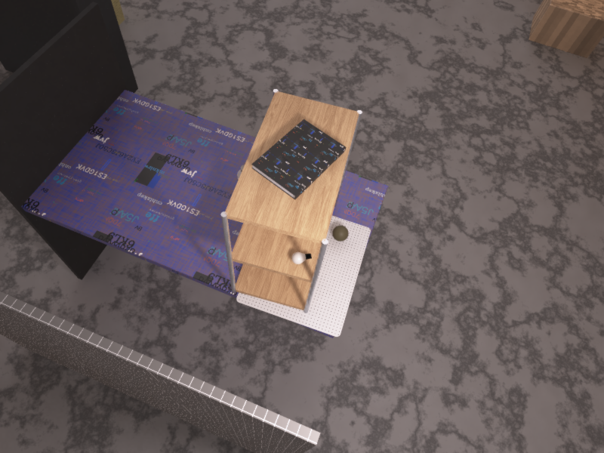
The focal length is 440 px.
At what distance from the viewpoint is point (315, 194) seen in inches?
42.15

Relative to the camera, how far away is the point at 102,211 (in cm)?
154.3

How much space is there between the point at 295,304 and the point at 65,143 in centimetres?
103.7

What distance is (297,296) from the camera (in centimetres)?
142.8

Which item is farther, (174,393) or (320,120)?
(320,120)

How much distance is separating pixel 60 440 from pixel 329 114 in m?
1.624

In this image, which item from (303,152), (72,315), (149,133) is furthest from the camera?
(72,315)

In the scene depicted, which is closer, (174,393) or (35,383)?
(174,393)

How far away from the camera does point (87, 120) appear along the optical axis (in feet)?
5.530

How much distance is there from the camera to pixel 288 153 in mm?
1107

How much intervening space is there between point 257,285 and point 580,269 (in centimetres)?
184.0

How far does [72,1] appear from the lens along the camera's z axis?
199.6 cm

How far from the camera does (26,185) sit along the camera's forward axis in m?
1.510

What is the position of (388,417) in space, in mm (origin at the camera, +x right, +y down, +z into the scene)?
(368, 814, 1869)

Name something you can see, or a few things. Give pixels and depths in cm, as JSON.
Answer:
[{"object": "book", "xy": [298, 158], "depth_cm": 110.1}, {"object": "ball", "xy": [340, 233], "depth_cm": 151.7}, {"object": "bulb", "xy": [300, 257], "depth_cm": 120.5}]

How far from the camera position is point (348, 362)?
6.465 ft

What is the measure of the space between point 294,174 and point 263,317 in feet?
3.684

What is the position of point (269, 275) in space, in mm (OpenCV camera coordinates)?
(-106, 164, 1456)
